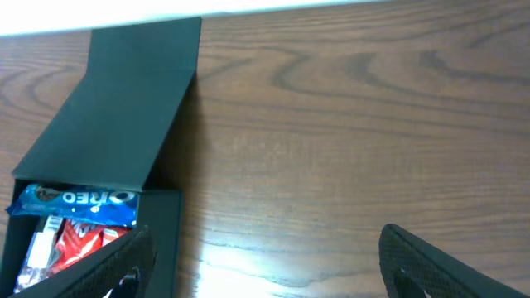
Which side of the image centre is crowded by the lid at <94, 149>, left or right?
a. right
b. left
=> b
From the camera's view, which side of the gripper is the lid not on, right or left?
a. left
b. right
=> b
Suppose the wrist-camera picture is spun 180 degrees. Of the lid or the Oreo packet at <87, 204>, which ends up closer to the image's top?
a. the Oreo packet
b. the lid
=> a
